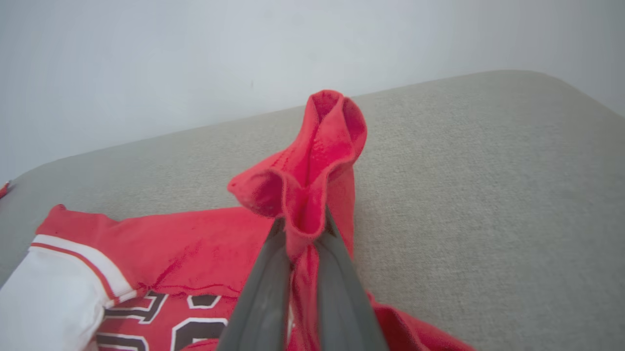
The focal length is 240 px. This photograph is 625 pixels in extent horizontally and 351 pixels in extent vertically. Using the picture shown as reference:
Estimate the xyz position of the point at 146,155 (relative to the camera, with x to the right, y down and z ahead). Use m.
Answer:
(-0.257, -0.059, 0.368)

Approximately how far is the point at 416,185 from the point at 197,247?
0.182 metres

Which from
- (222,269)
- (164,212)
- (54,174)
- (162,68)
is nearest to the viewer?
(222,269)

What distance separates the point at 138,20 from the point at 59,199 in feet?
1.153

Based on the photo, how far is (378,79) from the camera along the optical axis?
1.552 feet

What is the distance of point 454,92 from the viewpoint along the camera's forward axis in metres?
0.294

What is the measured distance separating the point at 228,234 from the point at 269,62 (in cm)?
40.2

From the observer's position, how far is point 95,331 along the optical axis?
0.528 ft

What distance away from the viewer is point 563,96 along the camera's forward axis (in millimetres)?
253

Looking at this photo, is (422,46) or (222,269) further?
(422,46)

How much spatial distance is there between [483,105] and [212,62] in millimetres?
475

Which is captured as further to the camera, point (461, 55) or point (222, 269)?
point (461, 55)

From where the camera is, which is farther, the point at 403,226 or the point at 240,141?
the point at 240,141

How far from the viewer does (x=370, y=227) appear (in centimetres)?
17.9

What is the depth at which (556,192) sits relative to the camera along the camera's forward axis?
0.169 meters

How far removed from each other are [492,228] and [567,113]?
183mm

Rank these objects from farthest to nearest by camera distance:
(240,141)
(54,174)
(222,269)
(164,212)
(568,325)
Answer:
(54,174) > (240,141) > (164,212) > (222,269) > (568,325)

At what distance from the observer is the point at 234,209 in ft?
0.698

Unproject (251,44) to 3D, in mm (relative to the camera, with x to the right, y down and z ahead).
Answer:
(-115, -282, 451)

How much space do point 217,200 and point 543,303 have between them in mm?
254

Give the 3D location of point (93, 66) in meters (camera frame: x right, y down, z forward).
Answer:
(-0.466, -0.272, 0.491)

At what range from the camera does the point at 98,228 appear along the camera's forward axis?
8.92 inches

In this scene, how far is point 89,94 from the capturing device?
534 mm
